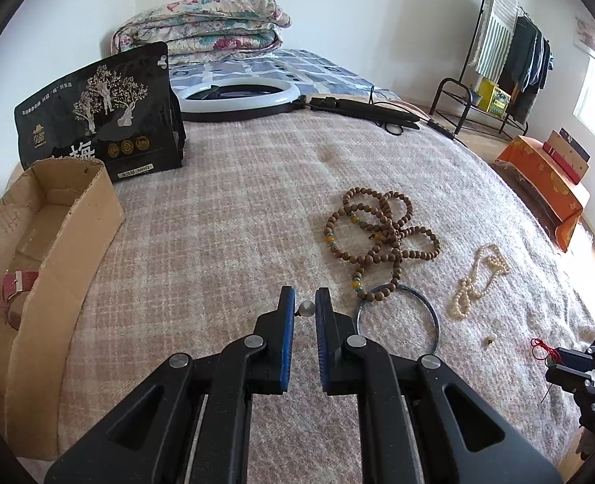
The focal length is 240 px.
How far from the camera would you say the point at [482, 212] is, in centimetres? Roughly is fine. Digits only.
Answer: 26
Estimate the extra distance from the camera to the point at [312, 190] compared with the point at [153, 330]. Report lengths in centimetres. Roughly is fine. Digits only.
Answer: 10
Say how much deeper the point at [296, 44] sits than the point at [478, 379]. Report lengths in centimetres. Roughly is fine. Digits only.
Answer: 102
